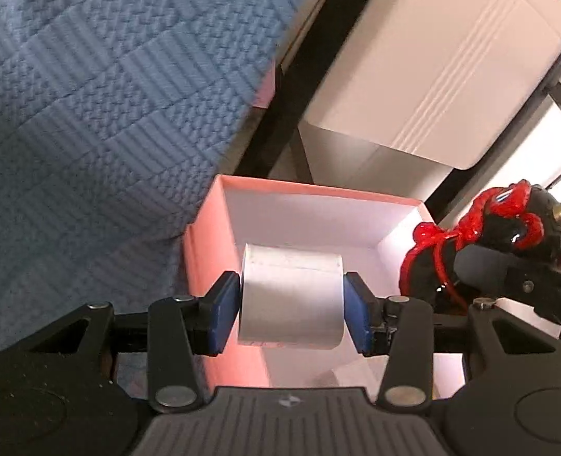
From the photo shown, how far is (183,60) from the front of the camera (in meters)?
0.288

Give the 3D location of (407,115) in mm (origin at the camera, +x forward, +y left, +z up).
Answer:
(405, -140, 123)

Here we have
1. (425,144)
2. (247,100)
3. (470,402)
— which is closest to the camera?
(470,402)

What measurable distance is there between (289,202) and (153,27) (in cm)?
24.0

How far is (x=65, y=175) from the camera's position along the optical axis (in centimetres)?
34.3

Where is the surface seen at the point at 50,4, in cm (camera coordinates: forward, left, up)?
(22.0, 17.5, 16.1)

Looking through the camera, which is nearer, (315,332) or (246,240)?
(315,332)

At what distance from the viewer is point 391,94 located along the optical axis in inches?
14.78

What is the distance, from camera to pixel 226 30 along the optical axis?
10.83 inches

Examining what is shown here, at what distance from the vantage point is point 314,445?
5.3 cm

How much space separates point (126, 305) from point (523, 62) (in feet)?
1.726

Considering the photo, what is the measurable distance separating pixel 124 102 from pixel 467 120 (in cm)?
38.7

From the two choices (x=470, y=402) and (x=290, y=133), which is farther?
(x=290, y=133)

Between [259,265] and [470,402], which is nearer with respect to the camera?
[470,402]

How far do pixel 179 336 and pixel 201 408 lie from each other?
0.026 m

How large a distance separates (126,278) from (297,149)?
937 mm

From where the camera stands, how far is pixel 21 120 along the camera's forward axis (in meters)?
0.286

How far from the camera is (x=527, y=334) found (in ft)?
0.258

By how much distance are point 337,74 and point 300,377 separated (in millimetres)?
321

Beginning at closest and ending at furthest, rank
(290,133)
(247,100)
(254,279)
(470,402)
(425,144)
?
(470,402)
(254,279)
(247,100)
(290,133)
(425,144)

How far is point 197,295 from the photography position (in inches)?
15.58

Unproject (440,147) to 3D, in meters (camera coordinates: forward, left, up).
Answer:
(0.459, -0.202, 0.100)

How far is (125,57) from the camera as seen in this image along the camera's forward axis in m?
0.275
